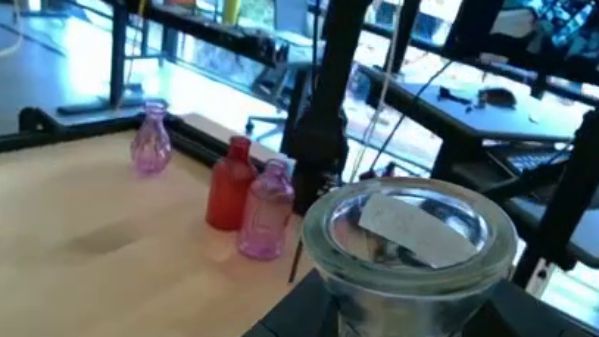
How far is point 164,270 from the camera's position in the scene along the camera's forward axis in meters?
0.584

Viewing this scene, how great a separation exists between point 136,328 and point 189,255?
0.467ft

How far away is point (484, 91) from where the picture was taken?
111.2 centimetres

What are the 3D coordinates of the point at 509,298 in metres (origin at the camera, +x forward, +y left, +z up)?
(0.080, -0.037, -0.023)

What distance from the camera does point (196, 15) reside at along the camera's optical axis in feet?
7.414

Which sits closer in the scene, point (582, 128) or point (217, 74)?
point (582, 128)

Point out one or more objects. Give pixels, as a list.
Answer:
- clear ribbed vase (406, 275)

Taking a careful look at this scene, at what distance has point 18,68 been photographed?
11.275 ft

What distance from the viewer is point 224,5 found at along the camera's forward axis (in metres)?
2.504

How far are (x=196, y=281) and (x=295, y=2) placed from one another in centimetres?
270.9

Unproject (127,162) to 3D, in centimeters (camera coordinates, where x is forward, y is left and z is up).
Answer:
(81.8, 28.1, 0.8)

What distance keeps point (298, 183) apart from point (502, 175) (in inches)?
17.32

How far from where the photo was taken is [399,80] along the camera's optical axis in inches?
43.27

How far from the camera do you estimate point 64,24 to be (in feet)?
13.797

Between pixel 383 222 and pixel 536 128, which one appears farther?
pixel 536 128

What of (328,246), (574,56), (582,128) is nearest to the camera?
(328,246)

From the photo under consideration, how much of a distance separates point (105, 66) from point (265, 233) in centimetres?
361.6

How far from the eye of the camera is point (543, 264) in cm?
55.5
